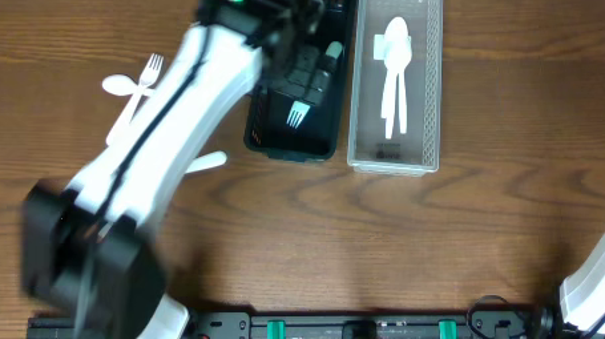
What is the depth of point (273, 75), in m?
0.66
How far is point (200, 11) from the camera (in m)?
0.53
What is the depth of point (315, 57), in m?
0.71
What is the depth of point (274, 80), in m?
0.69
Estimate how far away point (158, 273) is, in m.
0.47
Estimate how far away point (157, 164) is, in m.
0.45
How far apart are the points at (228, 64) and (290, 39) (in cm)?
10.1
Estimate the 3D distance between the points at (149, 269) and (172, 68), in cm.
15.9
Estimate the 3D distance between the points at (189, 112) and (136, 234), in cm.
10.6
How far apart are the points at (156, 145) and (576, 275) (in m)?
0.49
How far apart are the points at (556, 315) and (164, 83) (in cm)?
51.9
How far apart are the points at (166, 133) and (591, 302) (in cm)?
47.2
